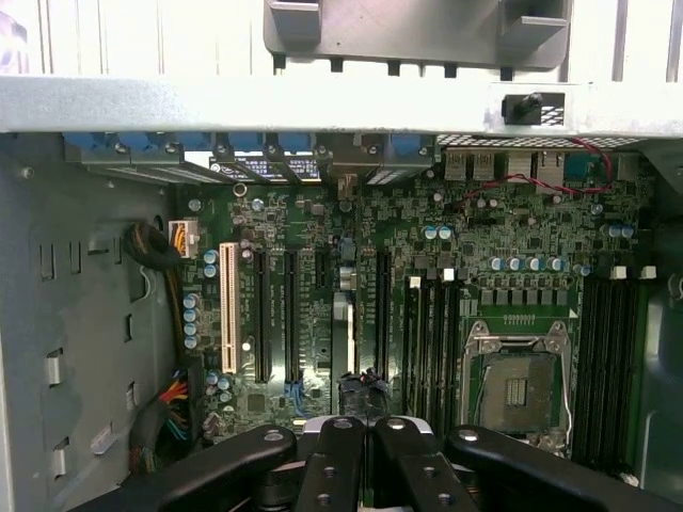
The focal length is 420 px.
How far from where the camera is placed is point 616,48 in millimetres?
292

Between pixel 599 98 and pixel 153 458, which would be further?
pixel 153 458

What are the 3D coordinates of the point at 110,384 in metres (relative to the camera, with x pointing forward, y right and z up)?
(0.208, -0.115, -0.062)

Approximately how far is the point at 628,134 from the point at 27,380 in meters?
0.222

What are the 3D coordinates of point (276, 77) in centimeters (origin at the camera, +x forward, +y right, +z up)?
(12.7, -1.9, 5.6)

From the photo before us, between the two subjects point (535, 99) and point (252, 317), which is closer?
point (535, 99)

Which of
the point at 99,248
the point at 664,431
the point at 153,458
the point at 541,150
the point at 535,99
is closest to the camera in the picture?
the point at 535,99

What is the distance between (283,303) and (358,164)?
0.456 ft

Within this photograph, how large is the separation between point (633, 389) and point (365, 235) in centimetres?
22.0

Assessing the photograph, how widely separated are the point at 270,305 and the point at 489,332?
0.151m

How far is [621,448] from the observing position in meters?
0.297

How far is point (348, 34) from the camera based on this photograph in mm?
282

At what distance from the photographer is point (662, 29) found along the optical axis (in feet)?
0.957

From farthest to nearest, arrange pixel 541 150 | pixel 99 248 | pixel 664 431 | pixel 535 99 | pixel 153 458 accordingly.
pixel 664 431, pixel 541 150, pixel 153 458, pixel 99 248, pixel 535 99

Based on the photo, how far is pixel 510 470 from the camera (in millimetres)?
84

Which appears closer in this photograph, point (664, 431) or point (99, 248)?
point (99, 248)

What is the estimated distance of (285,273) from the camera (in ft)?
0.927

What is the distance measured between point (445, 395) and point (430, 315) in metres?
0.058

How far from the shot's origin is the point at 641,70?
0.294 meters

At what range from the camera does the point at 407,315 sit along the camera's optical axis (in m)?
0.286

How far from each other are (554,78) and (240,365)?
29.6 centimetres

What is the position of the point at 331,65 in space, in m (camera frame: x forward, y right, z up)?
(0.287, -0.006, 0.134)

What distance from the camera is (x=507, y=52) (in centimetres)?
28.7
